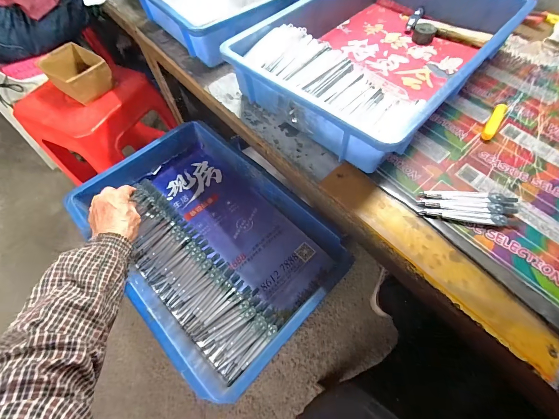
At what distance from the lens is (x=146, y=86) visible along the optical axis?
2.450ft

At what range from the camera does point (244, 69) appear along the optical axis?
0.37m

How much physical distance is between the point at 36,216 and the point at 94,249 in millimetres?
1123

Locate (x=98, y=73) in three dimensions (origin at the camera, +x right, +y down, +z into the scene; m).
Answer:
(-0.463, -0.348, 0.663)

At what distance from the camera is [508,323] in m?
0.26

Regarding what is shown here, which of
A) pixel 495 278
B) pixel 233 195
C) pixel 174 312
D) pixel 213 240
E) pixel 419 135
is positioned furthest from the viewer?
pixel 233 195

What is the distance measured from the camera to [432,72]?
44.1cm

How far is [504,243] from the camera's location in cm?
29.9

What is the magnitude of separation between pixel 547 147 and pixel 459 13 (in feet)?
1.06

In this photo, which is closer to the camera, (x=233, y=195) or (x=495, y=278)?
(x=495, y=278)

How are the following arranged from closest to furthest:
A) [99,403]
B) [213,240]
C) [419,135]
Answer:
[419,135]
[213,240]
[99,403]

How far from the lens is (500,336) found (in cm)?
25.4

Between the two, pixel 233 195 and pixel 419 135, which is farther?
pixel 233 195

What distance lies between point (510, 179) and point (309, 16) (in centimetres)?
41.3

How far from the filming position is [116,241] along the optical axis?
1.175 ft

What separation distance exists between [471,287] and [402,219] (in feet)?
0.32

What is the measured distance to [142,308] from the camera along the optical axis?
0.36 meters

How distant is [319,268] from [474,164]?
0.28m

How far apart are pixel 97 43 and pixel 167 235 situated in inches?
32.68

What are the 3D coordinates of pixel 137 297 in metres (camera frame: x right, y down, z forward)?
(-0.200, 0.124, 0.370)

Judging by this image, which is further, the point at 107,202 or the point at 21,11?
the point at 21,11

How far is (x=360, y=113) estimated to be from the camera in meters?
0.35

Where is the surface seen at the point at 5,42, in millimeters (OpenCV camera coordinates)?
(-831, -506, 783)
